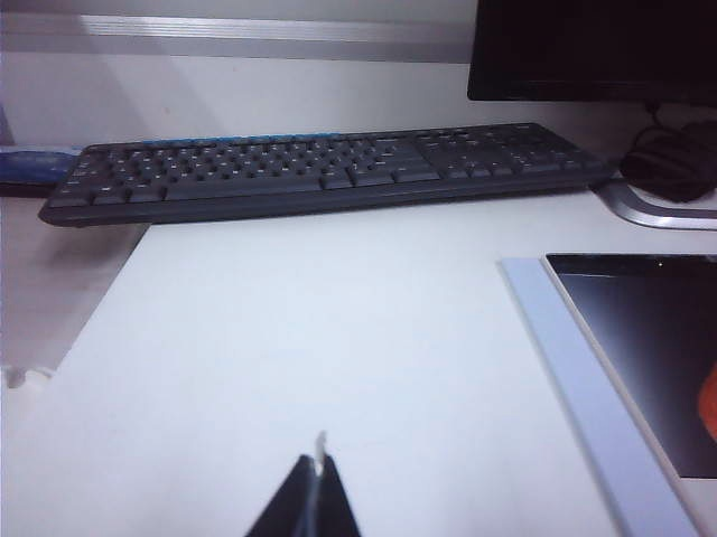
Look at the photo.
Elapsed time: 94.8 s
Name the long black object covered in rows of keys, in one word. Keyboard
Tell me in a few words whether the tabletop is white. Yes, it's white.
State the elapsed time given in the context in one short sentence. The elapsed time is 94.8 s.
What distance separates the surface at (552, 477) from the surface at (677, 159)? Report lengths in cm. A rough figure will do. 34 cm.
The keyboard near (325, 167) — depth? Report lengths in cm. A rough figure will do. 41 cm.
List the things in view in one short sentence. A keyboard, part of a monitor and its stand, a dark flat panel with a pale border, a sheet at the left, dark cables and part of an orange object are on or above a white table.
